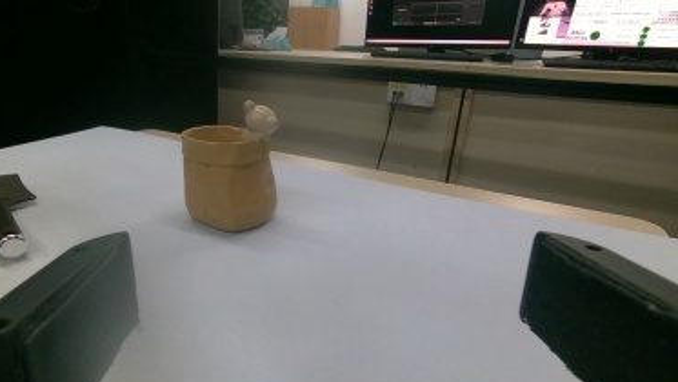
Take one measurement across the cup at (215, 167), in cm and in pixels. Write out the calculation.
Physical size: about 7.5 cm
Endpoints: (184, 167), (271, 167)
Size in pixels = 271 - 184 = 87 px
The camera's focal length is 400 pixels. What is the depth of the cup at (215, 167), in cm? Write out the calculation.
Distance = focal length * physical size / size in pixels = 400 * 7.5 / 87 = 34.5 cm
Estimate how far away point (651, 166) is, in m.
1.20
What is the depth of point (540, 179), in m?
1.36
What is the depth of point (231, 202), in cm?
33.0
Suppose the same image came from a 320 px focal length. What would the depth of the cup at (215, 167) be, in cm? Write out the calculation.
Distance = focal length * physical size / size in pixels = 320 * 7.5 / 87 = 27.6 cm
